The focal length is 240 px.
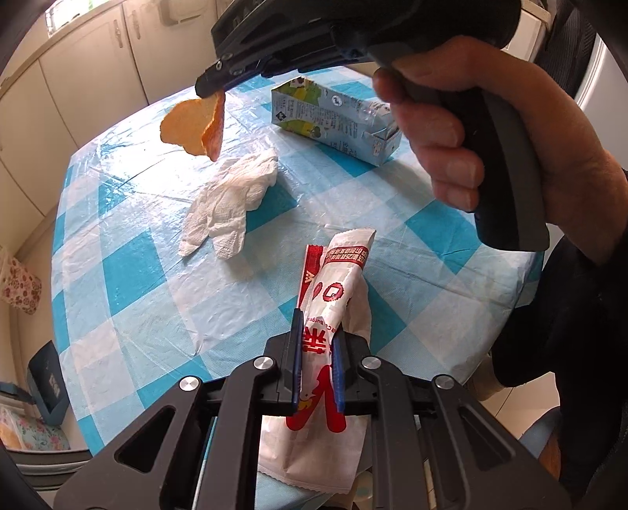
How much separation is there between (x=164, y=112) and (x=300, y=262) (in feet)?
1.08

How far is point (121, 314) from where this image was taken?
0.444 feet

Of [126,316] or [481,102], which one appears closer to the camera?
[481,102]

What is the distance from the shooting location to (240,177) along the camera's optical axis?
7.25 inches

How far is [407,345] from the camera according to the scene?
139mm

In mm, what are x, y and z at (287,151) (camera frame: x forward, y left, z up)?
(226, 24, 104)

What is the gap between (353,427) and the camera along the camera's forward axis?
99 mm

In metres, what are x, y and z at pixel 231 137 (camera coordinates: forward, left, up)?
(0.236, 0.089, 0.131)

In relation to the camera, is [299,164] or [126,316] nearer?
[126,316]

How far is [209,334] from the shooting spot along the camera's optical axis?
0.14 m

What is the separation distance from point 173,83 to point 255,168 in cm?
98.3

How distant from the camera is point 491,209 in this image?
0.09 metres

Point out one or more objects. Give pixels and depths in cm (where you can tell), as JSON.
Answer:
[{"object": "paper bag", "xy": [334, 298], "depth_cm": 11.1}, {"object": "carton", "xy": [334, 118], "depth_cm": 19.5}, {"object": "counter", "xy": [130, 275], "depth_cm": 15.2}, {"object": "napkin", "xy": [228, 208], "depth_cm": 16.6}, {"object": "peel", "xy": [194, 126]}]

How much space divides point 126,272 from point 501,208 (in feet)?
0.82

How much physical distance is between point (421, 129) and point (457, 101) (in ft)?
0.07

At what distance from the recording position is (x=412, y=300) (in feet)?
0.51

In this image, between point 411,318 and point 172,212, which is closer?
point 411,318

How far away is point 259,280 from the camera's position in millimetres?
159
